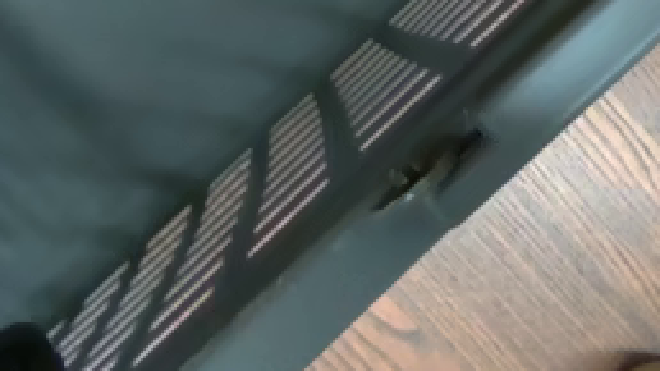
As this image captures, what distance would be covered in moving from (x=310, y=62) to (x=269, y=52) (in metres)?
0.020

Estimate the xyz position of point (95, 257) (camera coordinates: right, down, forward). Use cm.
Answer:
(-10.5, 3.1, 42.1)

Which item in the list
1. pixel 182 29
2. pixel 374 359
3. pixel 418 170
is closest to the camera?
pixel 418 170

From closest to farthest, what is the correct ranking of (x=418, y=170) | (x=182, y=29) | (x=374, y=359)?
1. (x=418, y=170)
2. (x=182, y=29)
3. (x=374, y=359)

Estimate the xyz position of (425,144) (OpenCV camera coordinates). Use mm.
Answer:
(19, -8, 164)

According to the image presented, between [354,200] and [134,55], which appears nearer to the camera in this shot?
[354,200]

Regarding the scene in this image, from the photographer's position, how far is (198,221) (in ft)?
1.170

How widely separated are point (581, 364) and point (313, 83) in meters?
0.212

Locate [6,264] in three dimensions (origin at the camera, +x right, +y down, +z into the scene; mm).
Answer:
(-143, 34, 424)

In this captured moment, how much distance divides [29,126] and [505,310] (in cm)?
25.0

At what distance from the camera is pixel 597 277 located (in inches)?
17.51

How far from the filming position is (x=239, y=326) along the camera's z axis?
16.5 cm

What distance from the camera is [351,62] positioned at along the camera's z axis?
381 mm

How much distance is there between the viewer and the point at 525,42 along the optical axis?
0.531 feet

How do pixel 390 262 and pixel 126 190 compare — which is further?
pixel 126 190

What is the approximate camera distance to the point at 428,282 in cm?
44.7

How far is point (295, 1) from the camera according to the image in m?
0.400

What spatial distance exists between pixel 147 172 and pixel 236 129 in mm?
45

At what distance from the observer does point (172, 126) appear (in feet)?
1.348

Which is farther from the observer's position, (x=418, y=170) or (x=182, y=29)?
(x=182, y=29)

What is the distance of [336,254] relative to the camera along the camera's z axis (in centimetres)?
16.4

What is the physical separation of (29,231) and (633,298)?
304 millimetres

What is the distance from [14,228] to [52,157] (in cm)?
3.7
